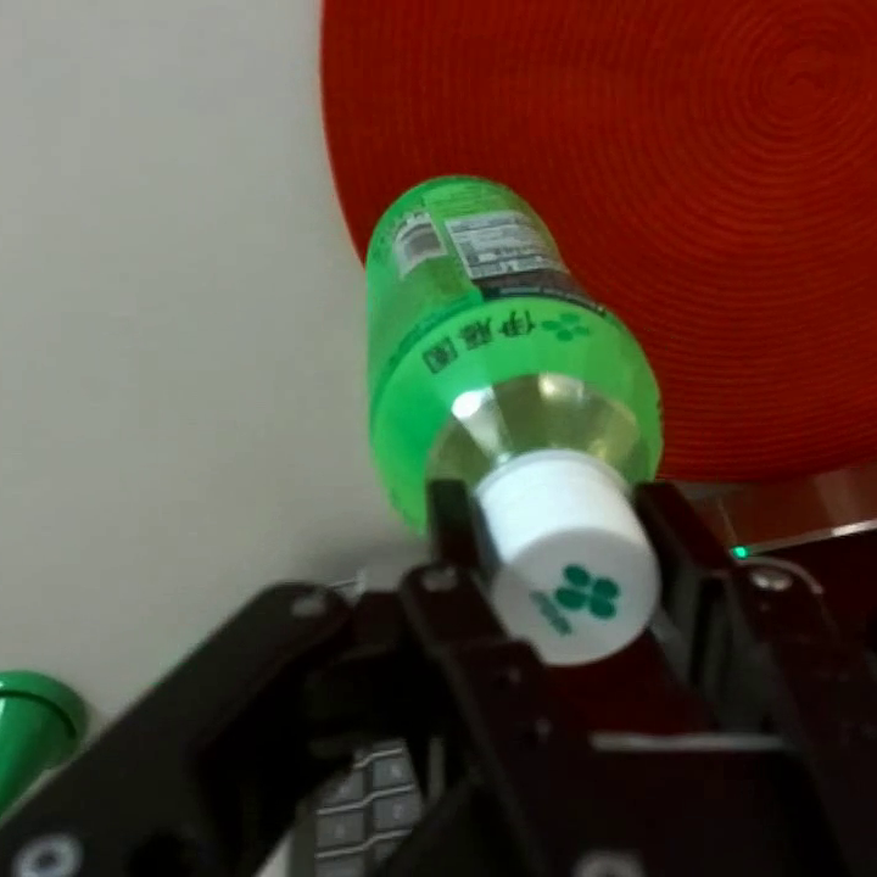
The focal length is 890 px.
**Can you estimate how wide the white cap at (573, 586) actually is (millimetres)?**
Around 25 millimetres across.

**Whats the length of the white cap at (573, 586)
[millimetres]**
Roughly 39 millimetres at its longest.

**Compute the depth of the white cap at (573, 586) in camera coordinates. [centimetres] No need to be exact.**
I'd estimate 15 centimetres.

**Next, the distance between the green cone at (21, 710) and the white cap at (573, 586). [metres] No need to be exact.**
About 0.42 metres.

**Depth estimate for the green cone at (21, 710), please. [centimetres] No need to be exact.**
The camera is 48 centimetres from the green cone at (21, 710).

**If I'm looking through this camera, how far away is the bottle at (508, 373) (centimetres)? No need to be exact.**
Its depth is about 19 centimetres.

